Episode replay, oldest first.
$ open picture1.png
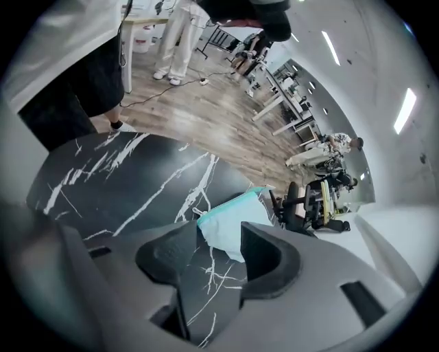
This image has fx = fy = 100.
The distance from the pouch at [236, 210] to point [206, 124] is 121.3 centimetres.
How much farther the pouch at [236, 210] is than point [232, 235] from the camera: 3.3 centimetres.
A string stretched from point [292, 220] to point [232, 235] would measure 119.6 centimetres.
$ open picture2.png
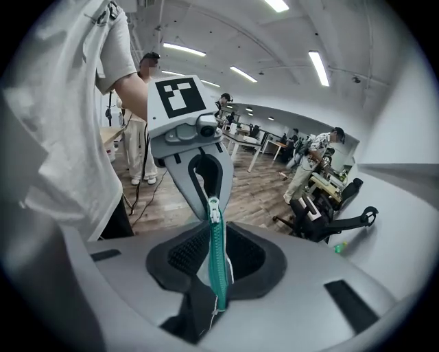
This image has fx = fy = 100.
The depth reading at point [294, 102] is 283.3 centimetres.
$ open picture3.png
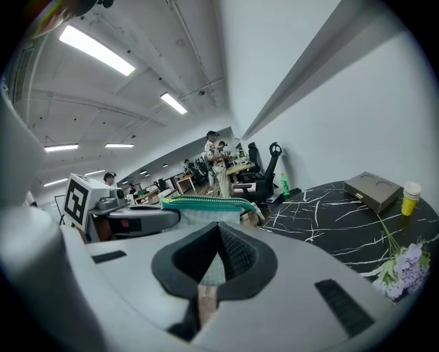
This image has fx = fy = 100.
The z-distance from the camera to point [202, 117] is 377.9 centimetres.
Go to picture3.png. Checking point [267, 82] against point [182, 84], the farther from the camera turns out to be point [182, 84].
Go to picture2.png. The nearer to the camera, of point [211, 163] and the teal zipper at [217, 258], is the teal zipper at [217, 258].
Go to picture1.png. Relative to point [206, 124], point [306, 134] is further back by 244.7 centimetres.
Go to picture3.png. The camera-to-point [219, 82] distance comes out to 226.7 centimetres.
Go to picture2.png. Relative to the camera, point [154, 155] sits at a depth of 11.5 centimetres.
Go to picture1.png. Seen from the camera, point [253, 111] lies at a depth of 198.3 centimetres.
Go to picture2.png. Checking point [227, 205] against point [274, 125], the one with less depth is point [227, 205].
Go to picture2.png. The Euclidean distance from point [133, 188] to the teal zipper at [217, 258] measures 164.2 centimetres.
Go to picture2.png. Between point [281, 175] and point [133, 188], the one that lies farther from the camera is point [281, 175].
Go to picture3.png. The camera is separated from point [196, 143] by 481.9 centimetres.
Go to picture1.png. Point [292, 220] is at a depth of 92.4 centimetres.
